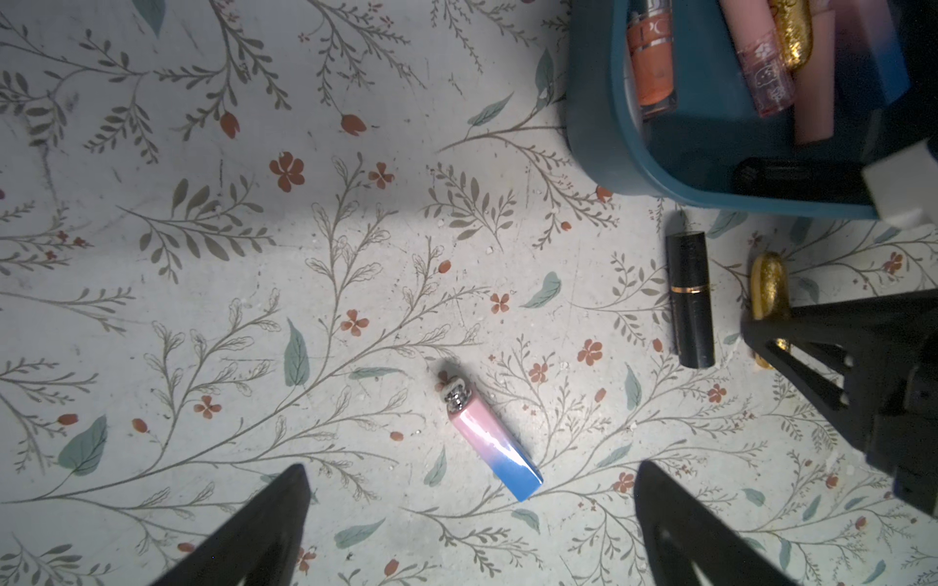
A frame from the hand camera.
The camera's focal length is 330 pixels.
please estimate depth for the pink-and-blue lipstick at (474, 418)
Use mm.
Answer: 181 mm
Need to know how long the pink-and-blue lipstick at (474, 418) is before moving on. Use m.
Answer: 0.081 m
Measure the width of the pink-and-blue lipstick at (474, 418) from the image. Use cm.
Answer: 2.0 cm
